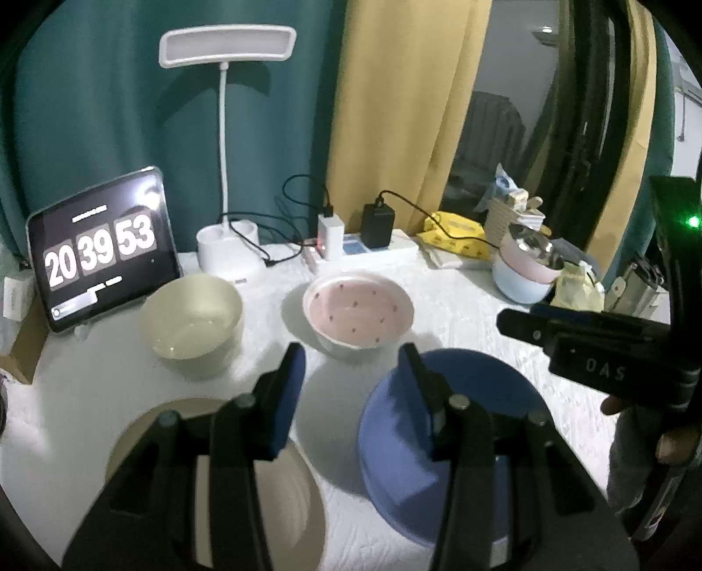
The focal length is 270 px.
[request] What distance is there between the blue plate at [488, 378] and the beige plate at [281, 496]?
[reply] 0.207 m.
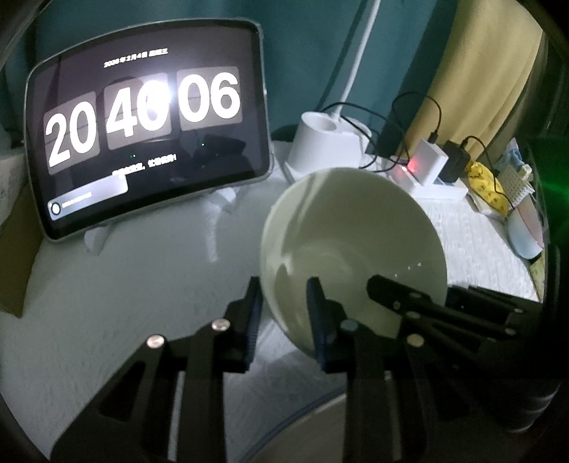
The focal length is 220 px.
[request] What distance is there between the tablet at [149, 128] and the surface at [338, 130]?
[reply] 0.181 m.
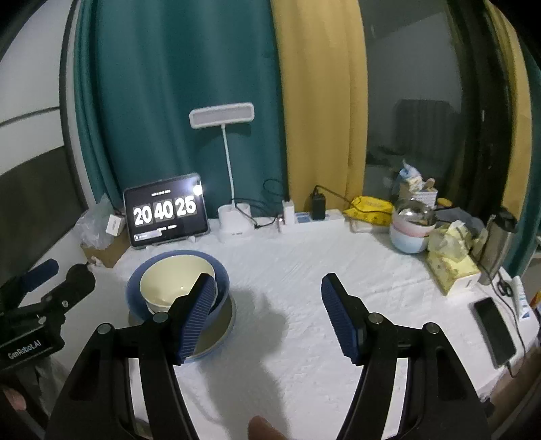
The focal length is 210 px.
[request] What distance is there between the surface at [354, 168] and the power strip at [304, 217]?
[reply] 0.198 m.
